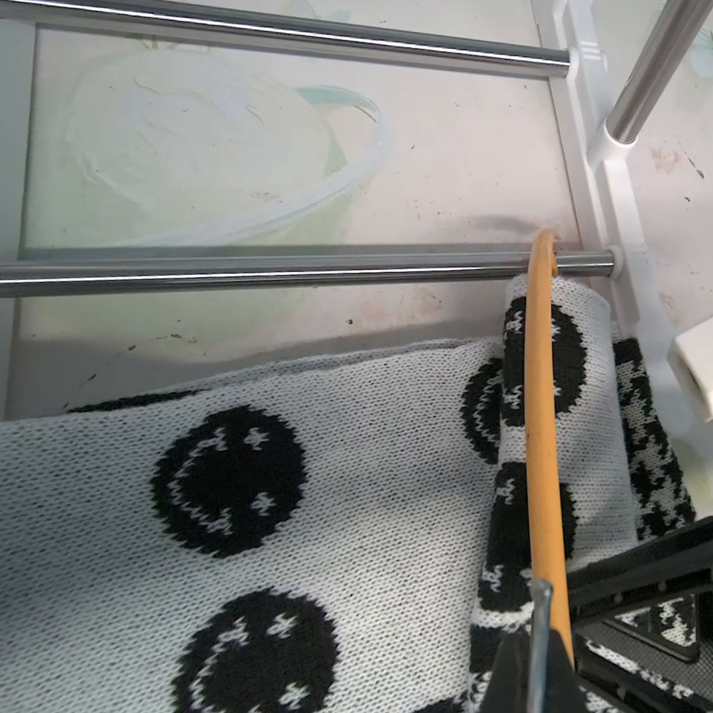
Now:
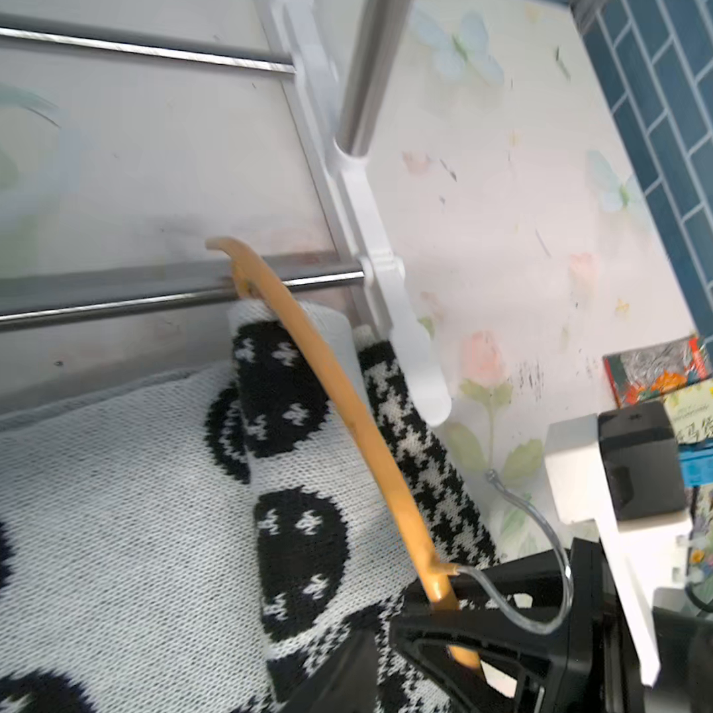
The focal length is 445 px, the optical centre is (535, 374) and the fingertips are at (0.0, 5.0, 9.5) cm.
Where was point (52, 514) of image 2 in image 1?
[337, 451]
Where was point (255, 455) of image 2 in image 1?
[507, 423]
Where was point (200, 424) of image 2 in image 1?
[459, 394]
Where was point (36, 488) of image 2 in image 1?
[329, 425]
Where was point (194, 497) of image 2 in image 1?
[445, 465]
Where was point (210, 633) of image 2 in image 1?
[439, 609]
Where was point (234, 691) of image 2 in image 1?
[450, 678]
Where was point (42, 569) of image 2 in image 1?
[323, 501]
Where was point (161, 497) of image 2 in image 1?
[419, 458]
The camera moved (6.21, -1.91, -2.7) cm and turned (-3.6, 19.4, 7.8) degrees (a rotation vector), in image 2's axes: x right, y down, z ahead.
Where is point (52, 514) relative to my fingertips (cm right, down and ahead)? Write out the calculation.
Same point in image 1: (337, 451)
Lens distortion: small
Corrected for the turn = (337, 451) rotated by (3.6, -19.4, -7.8) degrees = (134, 482)
Parallax in x = 134 - 52 = 82 px
Pixels from centre = 134 - 535 = -401 px
Depth = (focal length × move right - pixels from centre × move ahead) / parallax = (445 × 6.21 - (-401) × (-2.7)) / 82 = (2763.45 - 1082.7) / 82 = 1680.75 / 82 = 20.5 cm
Right of the camera ≈ -22.3 cm
Down from the camera ≈ 6.0 cm
Offset = (right, down, depth) - fingertips = (-22.3, 6.0, 20.5) - (0.0, 5.0, 9.5) = (-22.3, 1.0, 11.0) cm
If I closed now, would that point be between the fingertips? no
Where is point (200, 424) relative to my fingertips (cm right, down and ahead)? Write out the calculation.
Same point in image 1: (459, 394)
Lens distortion: small
Corrected for the turn = (459, 394) rotated by (3.6, -19.4, -7.8) degrees = (290, 389)
Parallax in x = 290 - 200 = 90 px
Pixels from centre = 290 - 535 = -245 px
Depth = (focal length × move right - pixels from centre × move ahead) / parallax = (445 × 6.21 - (-245) × (-2.7)) / 90 = (2763.45 - 661.5) / 90 = 2101.95 / 90 = 23.4 cm
Right of the camera ≈ -17.6 cm
Down from the camera ≈ 2.4 cm
Offset = (right, down, depth) - fingertips = (-17.6, 2.4, 23.4) - (0.0, 5.0, 9.5) = (-17.6, -2.6, 13.9) cm
If I closed now, would that point be between the fingertips? no
